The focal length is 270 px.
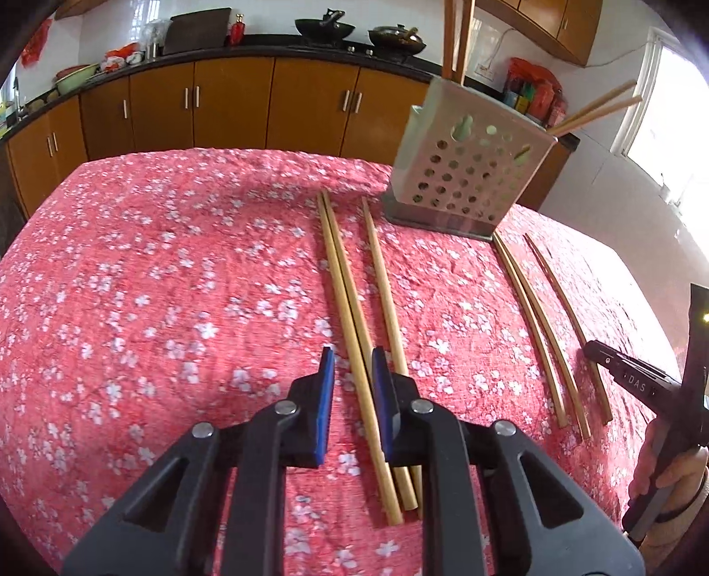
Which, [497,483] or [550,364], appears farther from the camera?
[550,364]

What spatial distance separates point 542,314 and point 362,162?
28.5 cm

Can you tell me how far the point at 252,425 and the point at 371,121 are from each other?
1.41m

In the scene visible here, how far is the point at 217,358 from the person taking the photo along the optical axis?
13.7cm

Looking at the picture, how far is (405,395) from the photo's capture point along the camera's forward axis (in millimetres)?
84

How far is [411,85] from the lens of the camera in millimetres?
1027

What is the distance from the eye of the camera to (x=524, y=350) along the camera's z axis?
191 mm

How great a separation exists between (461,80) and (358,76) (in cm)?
117.3

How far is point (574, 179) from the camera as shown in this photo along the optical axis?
132.9cm

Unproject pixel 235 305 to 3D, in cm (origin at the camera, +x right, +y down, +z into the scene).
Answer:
(-7.5, 1.0, 16.2)

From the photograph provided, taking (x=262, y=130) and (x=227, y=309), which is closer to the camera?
(x=227, y=309)

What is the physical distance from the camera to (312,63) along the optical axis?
2.922 ft

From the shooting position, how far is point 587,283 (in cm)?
30.8

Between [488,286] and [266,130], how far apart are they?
1299mm

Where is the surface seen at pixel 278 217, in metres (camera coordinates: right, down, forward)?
(-0.066, -0.063, 0.227)

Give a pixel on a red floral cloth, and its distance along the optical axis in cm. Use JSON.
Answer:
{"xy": [155, 288], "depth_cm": 15.3}

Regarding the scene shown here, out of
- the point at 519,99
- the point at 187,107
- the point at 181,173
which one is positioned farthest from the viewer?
the point at 519,99

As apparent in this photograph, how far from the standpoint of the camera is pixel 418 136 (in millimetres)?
197
